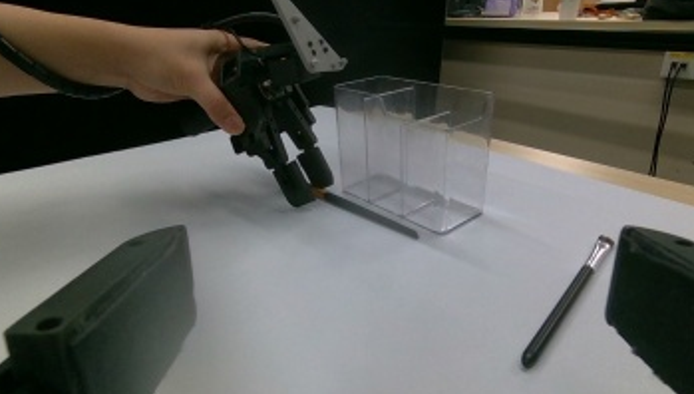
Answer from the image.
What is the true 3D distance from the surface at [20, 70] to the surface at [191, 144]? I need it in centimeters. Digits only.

26.2

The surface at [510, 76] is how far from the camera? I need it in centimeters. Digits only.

158.0

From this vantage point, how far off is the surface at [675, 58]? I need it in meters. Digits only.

1.185

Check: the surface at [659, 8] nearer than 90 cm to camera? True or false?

false

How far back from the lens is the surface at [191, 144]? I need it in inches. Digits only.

22.8

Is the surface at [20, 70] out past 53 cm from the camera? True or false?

false

